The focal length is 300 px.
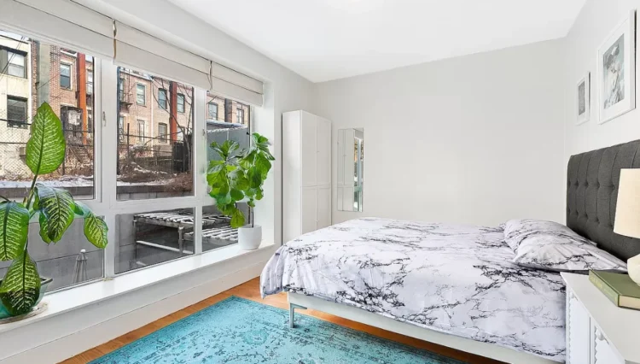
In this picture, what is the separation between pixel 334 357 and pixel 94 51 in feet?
8.78

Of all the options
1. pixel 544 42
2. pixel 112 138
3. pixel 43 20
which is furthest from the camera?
pixel 544 42

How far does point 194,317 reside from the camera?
244 centimetres

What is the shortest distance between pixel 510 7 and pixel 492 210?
205cm

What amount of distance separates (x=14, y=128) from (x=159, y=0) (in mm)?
1396

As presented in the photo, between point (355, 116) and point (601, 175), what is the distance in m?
2.93

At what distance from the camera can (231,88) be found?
3279mm

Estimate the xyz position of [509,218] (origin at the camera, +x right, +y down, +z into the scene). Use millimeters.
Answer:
(2129, 407, 3332)

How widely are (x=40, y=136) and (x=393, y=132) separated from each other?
11.4 ft

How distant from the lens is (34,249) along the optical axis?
6.70ft

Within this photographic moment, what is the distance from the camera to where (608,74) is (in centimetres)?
192

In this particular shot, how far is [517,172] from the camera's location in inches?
130

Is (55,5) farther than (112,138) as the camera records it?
No

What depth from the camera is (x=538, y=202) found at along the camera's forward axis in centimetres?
320

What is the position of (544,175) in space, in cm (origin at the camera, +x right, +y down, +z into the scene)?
(240, -7, 318)

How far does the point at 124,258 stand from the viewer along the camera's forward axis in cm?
254

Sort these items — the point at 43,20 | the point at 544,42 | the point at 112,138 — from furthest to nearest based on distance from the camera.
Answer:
the point at 544,42, the point at 112,138, the point at 43,20

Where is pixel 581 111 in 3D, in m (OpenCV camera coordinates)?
(2.21, -0.59, 2.51)

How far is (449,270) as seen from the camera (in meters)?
1.63

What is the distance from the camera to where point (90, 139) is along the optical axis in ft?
7.48

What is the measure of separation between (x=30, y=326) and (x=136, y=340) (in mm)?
605

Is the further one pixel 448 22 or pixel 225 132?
pixel 225 132
